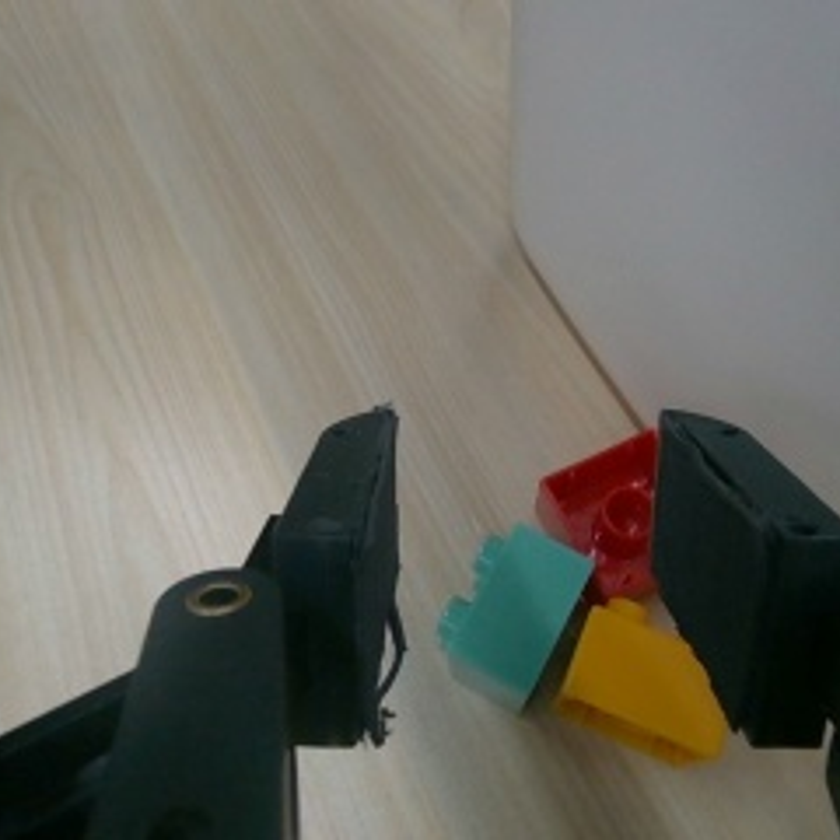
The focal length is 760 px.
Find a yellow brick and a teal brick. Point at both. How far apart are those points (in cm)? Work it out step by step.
Yellow brick: pixel (638, 687), depth ≈ 14.8 cm
Teal brick: pixel (516, 617), depth ≈ 15.5 cm
Difference in the image plane ≈ 2.6 cm
Depth difference = 15.5 - 14.8 = 0.7 cm
Distance = sqrt(difference in the image plane^2 + depth difference^2) = sqrt(2.6^2 + 0.7^2) = 2.7 cm
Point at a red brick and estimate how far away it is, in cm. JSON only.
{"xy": [607, 509], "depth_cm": 17.8}
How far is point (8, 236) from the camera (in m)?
0.245
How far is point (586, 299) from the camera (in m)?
0.197
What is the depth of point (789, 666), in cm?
7.1
